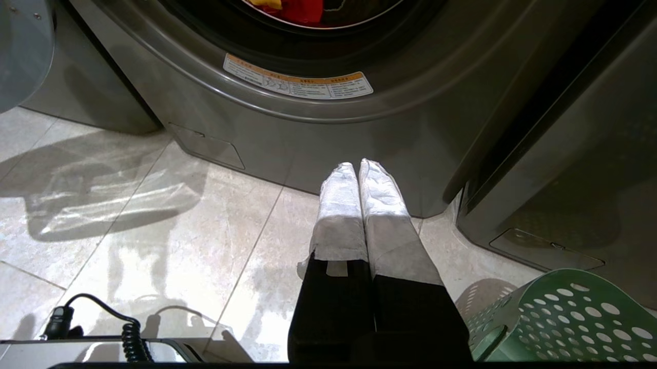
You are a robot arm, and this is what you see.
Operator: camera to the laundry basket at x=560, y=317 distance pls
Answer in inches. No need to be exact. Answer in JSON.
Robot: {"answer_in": 19}
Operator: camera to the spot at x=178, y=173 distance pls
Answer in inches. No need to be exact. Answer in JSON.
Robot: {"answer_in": 33}
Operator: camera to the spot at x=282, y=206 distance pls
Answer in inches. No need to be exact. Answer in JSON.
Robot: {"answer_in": 31}
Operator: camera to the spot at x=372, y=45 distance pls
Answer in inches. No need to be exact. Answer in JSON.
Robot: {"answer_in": 17}
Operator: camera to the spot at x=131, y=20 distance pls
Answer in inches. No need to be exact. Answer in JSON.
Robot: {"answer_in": 19}
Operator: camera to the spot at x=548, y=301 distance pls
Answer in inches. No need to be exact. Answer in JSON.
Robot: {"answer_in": 19}
